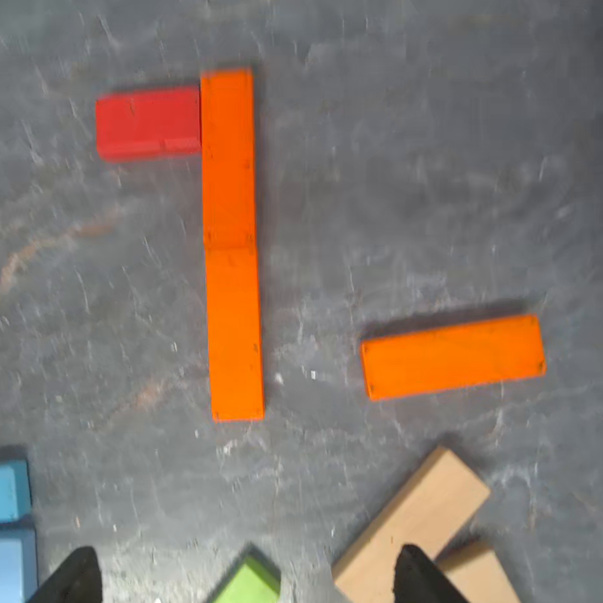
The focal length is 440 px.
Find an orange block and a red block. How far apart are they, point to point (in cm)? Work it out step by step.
Orange block: pixel (457, 356), depth ≈ 23.1 cm
Red block: pixel (148, 122), depth ≈ 25.2 cm
Difference in the image plane ≈ 20.8 cm
Depth difference = 25.2 − 23.1 = 2.1 cm
Straight-line distance = √(difference in the image plane² + depth difference²) = √(20.8² + 2.1²) = 20.9 cm
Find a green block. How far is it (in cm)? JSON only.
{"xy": [248, 596], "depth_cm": 24.1}
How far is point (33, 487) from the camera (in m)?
0.27
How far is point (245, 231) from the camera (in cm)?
24.4
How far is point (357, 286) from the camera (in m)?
0.25
